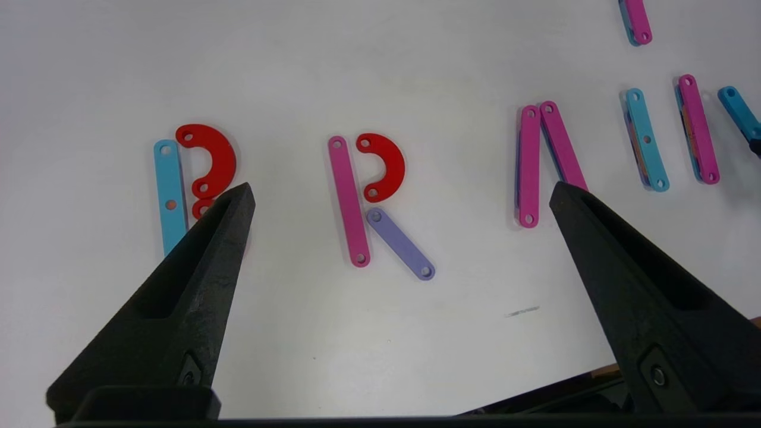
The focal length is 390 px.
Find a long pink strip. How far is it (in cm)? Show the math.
Pixel: (530, 116)
Edge pixels: (528, 227), (529, 106)
Span in the image = sqrt((529 - 528)**2 + (227 - 106)**2) = 121 px
True span ~ 13.0 cm
Depth = focal length * true span / span in the image = 390 * 13.0 / 121 = 41.9 cm
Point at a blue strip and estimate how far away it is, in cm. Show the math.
Pixel: (645, 143)
Edge pixels: (629, 89), (659, 191)
Span in the image = sqrt((659 - 629)**2 + (191 - 89)**2) = 106 px
True span ~ 11.8 cm
Depth = focal length * true span / span in the image = 390 * 11.8 / 106 = 43.4 cm
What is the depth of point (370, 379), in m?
0.350
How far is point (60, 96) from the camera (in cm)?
35.2
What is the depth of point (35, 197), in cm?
33.5
